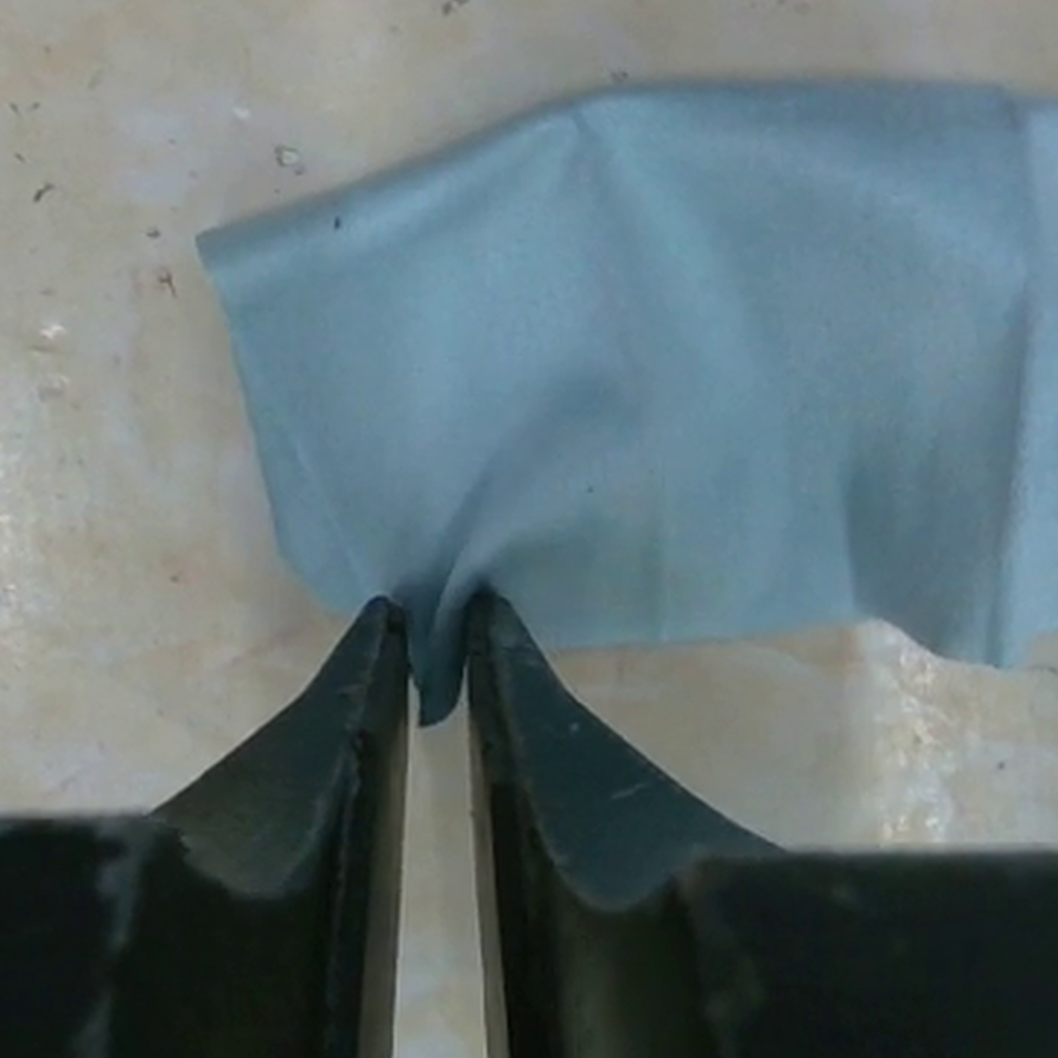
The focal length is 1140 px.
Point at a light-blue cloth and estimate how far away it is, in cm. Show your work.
Position in the image: (663, 359)
Opposite edges: (737, 85), (783, 628)
Apparent size = √((783 - 737)² + (628 - 85)²) = 545 px
Real size ≈ 6.8 cm
Distance = focal length · real size / apparent size = 1140 · 6.8 / 545 = 14.2 cm
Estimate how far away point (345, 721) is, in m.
0.098
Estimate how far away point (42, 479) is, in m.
0.154
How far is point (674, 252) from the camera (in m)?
0.138
